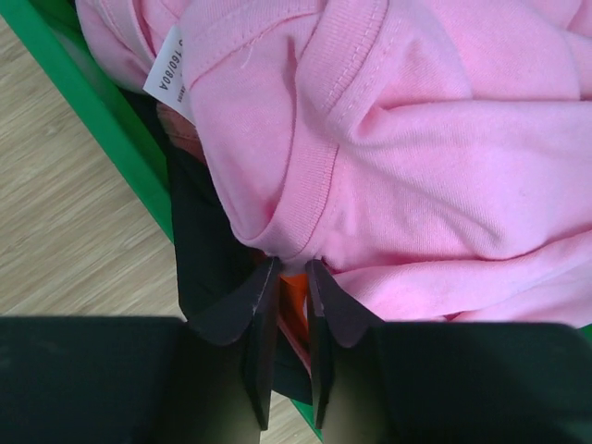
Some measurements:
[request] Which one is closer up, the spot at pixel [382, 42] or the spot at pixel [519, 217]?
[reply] Comparing how far the spot at pixel [382, 42] and the spot at pixel [519, 217] are from the camera, the nearer is the spot at pixel [382, 42].
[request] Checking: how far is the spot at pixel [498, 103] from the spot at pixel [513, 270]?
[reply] The spot at pixel [498, 103] and the spot at pixel [513, 270] are 7.1cm apart.
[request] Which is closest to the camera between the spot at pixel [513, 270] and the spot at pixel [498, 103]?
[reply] Between the spot at pixel [513, 270] and the spot at pixel [498, 103], the lens is nearest to the spot at pixel [498, 103].
